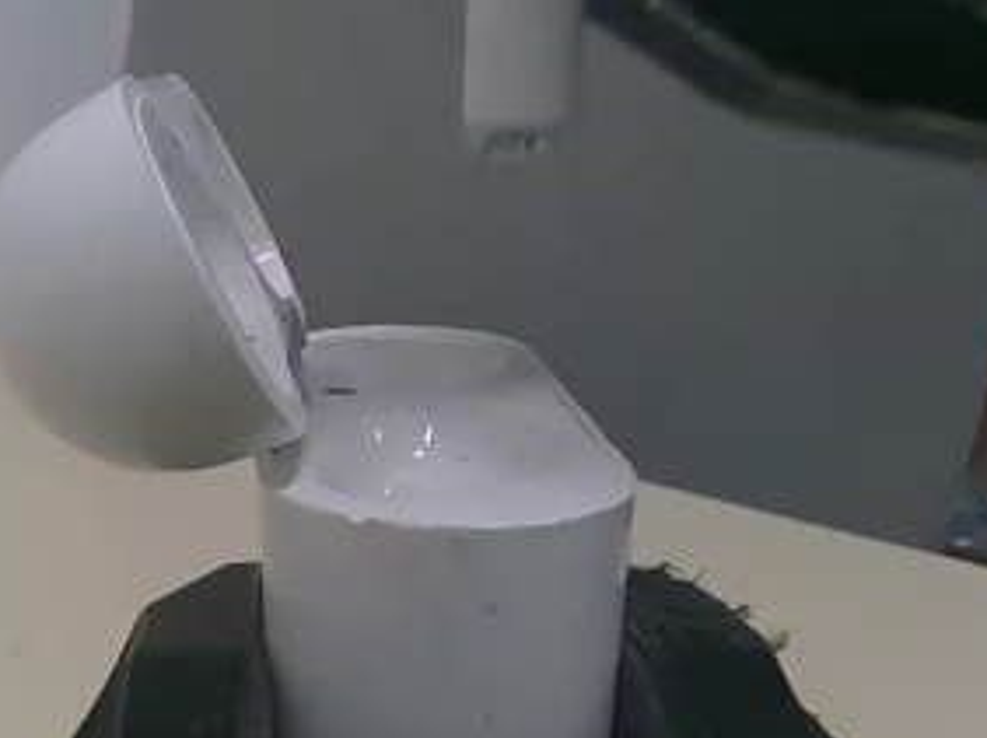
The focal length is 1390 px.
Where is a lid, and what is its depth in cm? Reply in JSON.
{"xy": [110, 281], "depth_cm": 6.9}
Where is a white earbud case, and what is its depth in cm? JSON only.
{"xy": [442, 704], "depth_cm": 7.1}
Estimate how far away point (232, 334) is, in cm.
7.1
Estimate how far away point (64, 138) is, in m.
0.072
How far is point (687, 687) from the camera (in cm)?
7.6
